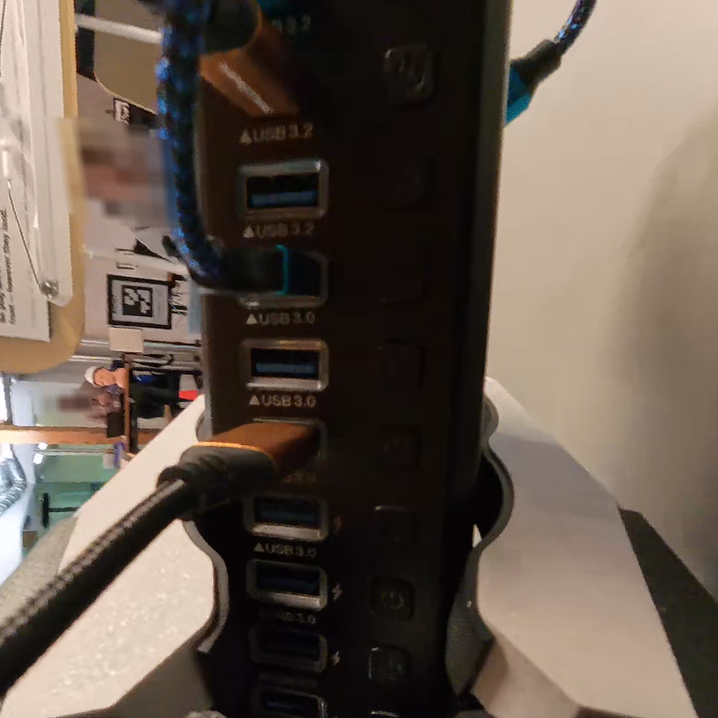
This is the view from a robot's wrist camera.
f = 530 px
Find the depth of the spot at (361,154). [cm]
Approximately 8.4 centimetres.

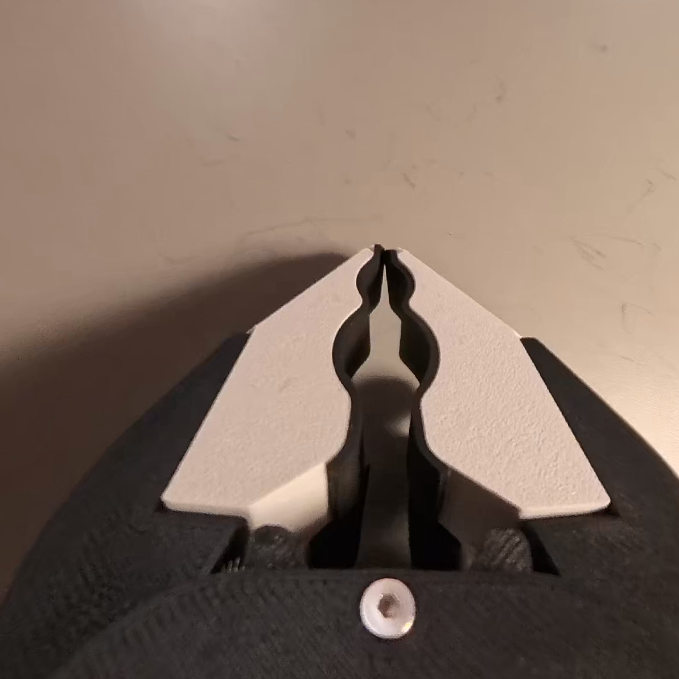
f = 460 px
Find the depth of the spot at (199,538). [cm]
Approximately 6.7 centimetres.

